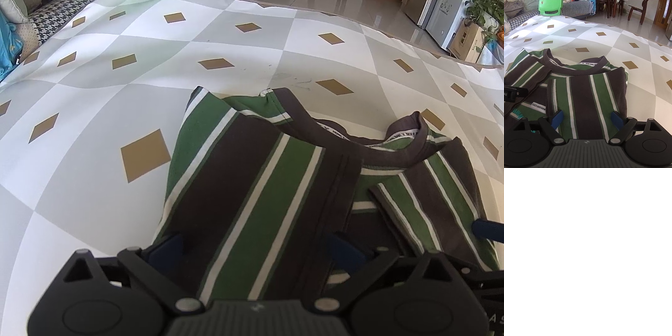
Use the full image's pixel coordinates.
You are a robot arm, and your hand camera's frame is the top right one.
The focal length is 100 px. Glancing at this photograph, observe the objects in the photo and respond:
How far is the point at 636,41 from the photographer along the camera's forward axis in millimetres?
429

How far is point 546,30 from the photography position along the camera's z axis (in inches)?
19.30

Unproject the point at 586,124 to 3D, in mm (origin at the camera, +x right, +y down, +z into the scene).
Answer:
(-3, 65, 143)

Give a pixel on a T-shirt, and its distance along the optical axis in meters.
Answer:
(586, 90), 0.182 meters

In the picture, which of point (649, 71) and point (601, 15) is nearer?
point (649, 71)

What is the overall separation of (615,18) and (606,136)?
2485mm

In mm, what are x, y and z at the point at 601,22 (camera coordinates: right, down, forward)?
(248, -1129, 1480)

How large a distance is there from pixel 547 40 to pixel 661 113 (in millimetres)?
495

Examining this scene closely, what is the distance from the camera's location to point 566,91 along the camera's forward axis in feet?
0.588

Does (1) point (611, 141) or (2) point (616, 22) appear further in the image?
(2) point (616, 22)

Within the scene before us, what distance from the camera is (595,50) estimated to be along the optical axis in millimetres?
332

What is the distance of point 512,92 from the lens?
121mm

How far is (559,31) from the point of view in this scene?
19.21 inches

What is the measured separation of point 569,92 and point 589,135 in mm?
86

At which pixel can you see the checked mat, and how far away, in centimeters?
(644, 77), 24.1 centimeters

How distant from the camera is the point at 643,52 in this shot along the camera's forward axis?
363mm

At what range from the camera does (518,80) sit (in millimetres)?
197

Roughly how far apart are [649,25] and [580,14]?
2329mm

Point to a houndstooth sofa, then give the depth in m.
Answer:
(575, 7), 1.070 m

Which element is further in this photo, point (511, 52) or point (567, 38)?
point (567, 38)
